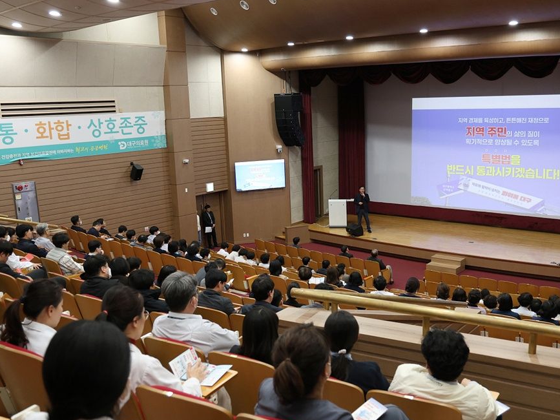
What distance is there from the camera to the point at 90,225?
38.5 ft

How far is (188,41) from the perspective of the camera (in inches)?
512

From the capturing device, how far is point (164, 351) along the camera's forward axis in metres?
3.05

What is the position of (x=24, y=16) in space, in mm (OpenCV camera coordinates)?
(-3735, -2838, 8966)

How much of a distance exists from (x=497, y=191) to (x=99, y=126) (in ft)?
29.0

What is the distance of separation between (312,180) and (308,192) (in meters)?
0.38

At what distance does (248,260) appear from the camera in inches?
382

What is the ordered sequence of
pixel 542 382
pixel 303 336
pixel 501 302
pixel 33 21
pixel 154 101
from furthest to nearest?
pixel 154 101, pixel 33 21, pixel 501 302, pixel 542 382, pixel 303 336

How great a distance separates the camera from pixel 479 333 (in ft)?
15.1

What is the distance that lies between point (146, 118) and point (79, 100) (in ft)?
5.00

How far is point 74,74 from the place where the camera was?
36.4 ft

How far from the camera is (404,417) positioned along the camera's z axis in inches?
83.2

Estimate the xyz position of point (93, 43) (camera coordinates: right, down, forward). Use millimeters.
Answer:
(-3432, -3078, 11201)

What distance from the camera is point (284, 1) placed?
1089cm

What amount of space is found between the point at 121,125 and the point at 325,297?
9.24 meters

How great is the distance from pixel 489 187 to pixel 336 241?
387 cm

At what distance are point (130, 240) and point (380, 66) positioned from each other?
7.11m

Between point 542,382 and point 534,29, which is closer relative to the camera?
point 542,382

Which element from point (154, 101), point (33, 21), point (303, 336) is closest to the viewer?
point (303, 336)

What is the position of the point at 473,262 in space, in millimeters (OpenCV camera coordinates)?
(3924, 1056, 11597)

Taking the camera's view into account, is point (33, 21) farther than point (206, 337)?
Yes

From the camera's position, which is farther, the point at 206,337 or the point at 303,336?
the point at 206,337

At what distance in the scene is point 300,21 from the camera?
1132 cm
